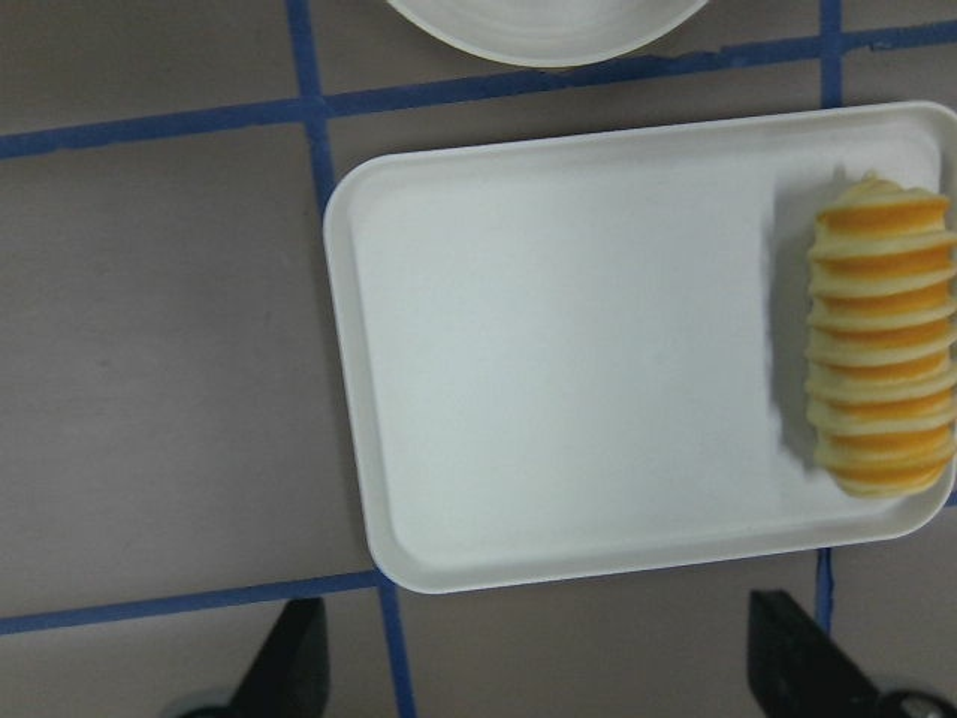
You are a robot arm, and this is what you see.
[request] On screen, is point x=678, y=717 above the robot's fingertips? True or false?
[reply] false
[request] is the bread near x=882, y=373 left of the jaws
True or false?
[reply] false
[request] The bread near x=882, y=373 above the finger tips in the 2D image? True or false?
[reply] true
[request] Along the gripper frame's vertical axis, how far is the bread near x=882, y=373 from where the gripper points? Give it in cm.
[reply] 3.7 up
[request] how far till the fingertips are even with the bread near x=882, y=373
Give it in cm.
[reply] 16.0
